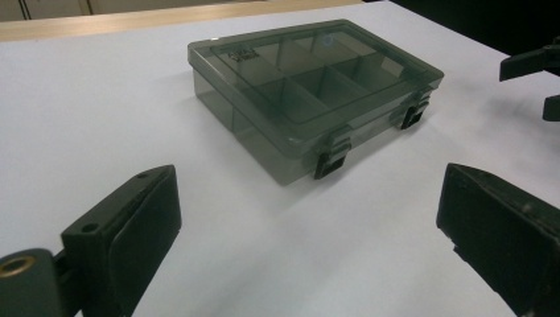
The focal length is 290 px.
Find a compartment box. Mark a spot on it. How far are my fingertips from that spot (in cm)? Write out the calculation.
Where the fingertips would meet: pixel (304, 177), depth ≈ 11.4 cm
Compartment box: pixel (268, 90), depth ≈ 20.6 cm
Forward = object depth - fingertip depth = 20.6 - 11.4 = 9.2 cm
Right of the fingertips ≈ -1.8 cm
Down from the fingertips ≈ -5.7 cm
Total distance = √(forward² + right² + down²) = √(9.2² + (-1.8)² + (-5.7)²) = 11.0 cm
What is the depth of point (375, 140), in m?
0.26
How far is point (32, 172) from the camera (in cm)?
17.4
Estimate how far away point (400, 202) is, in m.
0.21
